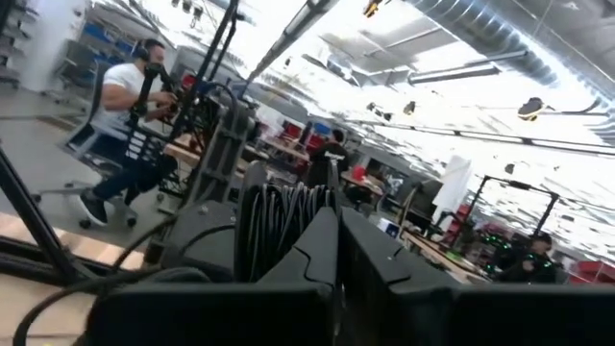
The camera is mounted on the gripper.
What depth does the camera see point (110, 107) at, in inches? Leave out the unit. 78.2
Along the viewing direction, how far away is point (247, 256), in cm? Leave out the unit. 10.5
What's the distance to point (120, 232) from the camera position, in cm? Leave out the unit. 242.9
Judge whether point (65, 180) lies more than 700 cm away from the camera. no
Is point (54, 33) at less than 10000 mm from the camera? yes
